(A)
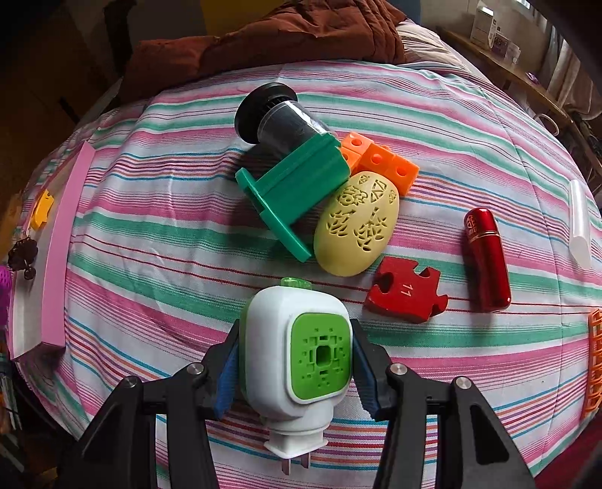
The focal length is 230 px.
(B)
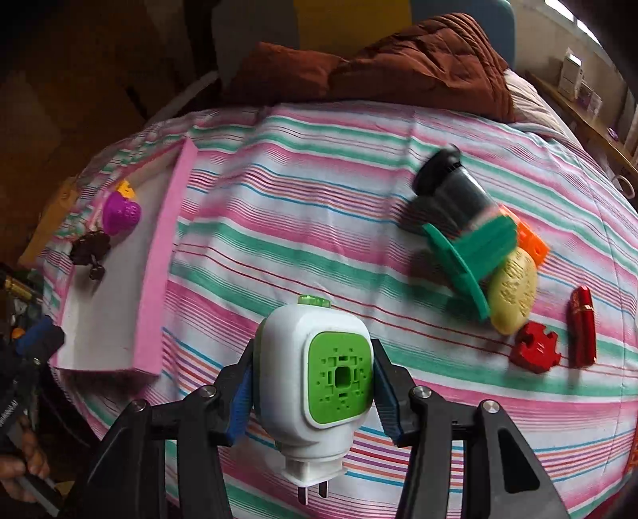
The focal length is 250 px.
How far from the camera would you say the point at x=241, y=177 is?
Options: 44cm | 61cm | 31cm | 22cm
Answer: 22cm
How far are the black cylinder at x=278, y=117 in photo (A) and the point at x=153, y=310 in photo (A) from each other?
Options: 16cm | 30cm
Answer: 16cm
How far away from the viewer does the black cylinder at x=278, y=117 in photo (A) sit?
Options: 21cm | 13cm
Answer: 13cm
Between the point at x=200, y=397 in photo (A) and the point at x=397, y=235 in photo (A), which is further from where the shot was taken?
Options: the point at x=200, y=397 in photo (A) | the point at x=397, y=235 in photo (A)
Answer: the point at x=397, y=235 in photo (A)
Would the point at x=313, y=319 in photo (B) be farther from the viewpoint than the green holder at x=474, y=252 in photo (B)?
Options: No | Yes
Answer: No
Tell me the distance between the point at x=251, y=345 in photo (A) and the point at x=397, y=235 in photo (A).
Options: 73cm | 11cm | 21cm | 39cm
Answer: 11cm
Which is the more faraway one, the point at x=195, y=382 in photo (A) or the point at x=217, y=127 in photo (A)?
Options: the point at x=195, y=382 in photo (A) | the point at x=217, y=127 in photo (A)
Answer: the point at x=217, y=127 in photo (A)
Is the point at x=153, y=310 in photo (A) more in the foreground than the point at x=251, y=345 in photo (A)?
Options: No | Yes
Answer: No
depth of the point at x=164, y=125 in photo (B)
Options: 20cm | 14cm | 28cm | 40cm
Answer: 40cm
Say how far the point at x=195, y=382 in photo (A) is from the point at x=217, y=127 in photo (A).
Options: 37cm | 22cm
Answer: 22cm
